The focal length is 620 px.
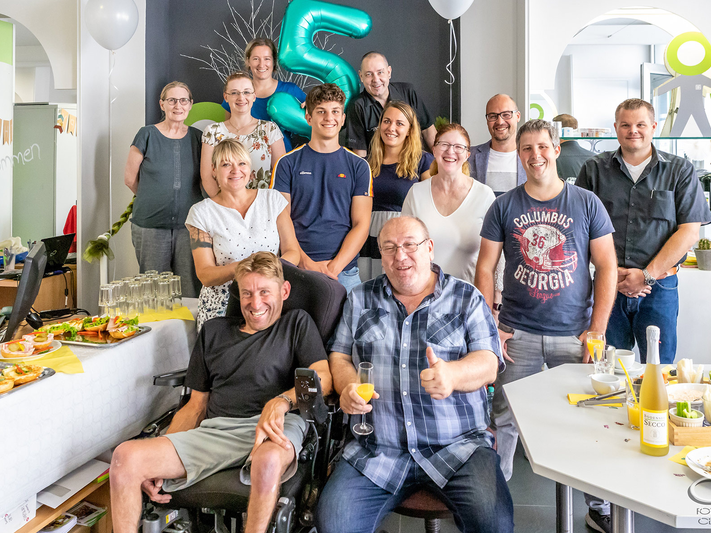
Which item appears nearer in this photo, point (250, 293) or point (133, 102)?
point (250, 293)

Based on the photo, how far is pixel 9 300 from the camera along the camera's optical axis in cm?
447

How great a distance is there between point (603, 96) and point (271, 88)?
214cm

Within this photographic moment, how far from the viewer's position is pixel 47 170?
209 inches

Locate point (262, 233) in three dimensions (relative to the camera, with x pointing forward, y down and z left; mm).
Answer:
(2762, -146, 410)

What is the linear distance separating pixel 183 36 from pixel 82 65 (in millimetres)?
803

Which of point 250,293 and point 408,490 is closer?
point 408,490

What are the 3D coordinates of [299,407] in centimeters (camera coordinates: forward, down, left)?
(191, 43, 17)

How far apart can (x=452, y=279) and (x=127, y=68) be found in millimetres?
3573

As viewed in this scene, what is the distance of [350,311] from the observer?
84.2 inches

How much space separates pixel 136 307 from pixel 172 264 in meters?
1.23

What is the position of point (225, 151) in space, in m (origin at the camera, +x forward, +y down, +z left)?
(2.68, -0.49, 0.56)

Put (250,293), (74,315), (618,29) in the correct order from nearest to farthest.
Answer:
(250,293) < (74,315) < (618,29)

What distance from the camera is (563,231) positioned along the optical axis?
2.44 metres

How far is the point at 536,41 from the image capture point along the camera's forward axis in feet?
12.8

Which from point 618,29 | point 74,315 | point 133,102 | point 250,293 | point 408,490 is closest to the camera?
point 408,490

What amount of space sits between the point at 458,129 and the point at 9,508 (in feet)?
7.18

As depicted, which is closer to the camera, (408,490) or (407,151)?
(408,490)

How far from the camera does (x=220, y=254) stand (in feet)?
8.98

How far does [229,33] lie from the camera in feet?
15.7

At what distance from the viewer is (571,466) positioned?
144cm

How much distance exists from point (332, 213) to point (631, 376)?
1.59m

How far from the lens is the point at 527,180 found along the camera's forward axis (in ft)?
9.34
